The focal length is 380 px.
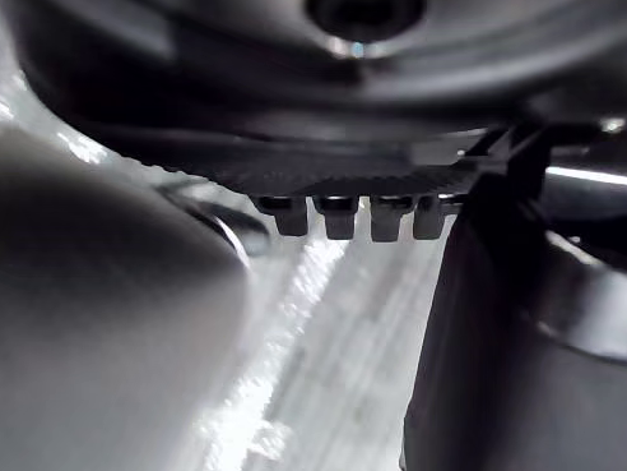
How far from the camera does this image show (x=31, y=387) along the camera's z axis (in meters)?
0.120

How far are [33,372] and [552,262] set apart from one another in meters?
0.142

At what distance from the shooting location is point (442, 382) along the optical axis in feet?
0.204

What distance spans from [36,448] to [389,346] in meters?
0.584

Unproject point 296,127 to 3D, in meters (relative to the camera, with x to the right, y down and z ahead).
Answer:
(-0.002, -0.014, 0.051)

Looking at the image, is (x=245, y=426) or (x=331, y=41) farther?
(x=245, y=426)

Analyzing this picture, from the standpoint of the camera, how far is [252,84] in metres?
0.047

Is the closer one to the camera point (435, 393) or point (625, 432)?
point (625, 432)

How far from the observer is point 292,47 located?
4.4 centimetres

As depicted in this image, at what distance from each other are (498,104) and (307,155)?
27 millimetres

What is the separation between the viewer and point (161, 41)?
0.045m

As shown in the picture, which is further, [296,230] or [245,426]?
[245,426]

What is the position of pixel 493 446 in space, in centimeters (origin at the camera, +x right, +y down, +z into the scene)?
(2.5, 3.0, 4.9)

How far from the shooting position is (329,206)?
0.135m

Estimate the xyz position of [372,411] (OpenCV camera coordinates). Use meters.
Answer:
(0.106, 0.319, 0.658)

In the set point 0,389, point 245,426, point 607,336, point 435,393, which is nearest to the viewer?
point 607,336

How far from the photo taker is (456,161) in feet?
0.195

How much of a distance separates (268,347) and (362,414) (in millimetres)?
216

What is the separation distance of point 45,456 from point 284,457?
2.036 feet

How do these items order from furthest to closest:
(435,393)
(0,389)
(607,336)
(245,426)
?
1. (245,426)
2. (0,389)
3. (435,393)
4. (607,336)

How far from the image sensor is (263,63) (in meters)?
0.045

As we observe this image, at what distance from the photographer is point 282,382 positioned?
2.059ft

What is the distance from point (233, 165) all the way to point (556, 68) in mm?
49
